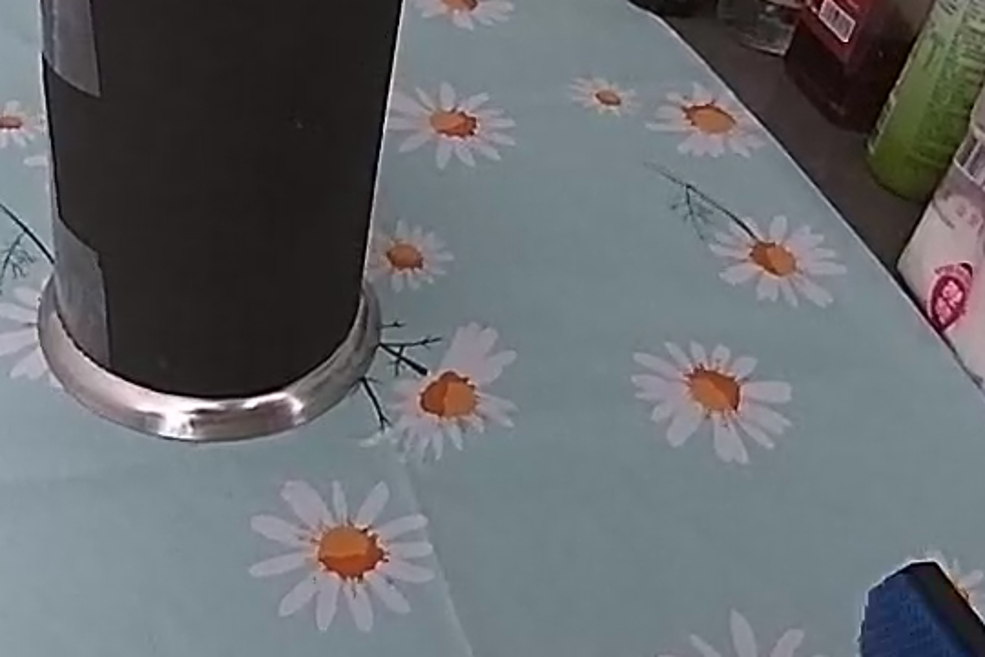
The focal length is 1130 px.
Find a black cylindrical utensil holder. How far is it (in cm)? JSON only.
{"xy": [216, 93], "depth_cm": 28.7}
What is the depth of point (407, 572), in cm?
32.7
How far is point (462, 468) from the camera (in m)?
0.36
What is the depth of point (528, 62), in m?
0.58
